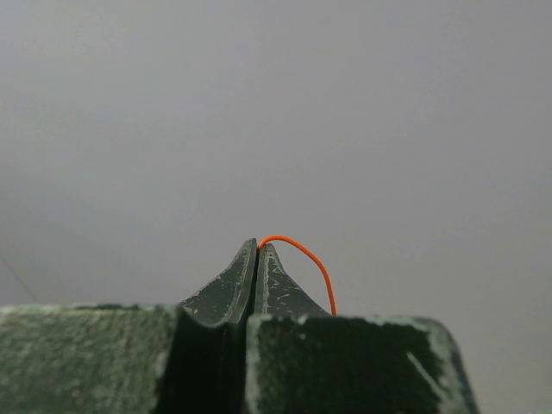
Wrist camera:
**Question:** How far is the spot at <166, 222> from where the picture was taken?
(A) 45cm (B) 25cm
**Answer:** (A)

**Question:** What is the depth value of the spot at <128, 162>?
(A) 42cm (B) 70cm
**Answer:** (A)

**Question:** Roughly how far is the spot at <166, 222> from the spot at <40, 203> in the actual scene?
(A) 35cm (B) 17cm
**Answer:** (B)

**Question:** How far back from the lens is the spot at <322, 115>?
(A) 59cm (B) 27cm (C) 40cm (D) 88cm
**Answer:** (C)

**Question:** Which is closer to the camera if you compare the spot at <40, 203> and the spot at <510, 25>?
(A) the spot at <40, 203> (B) the spot at <510, 25>
**Answer:** (B)

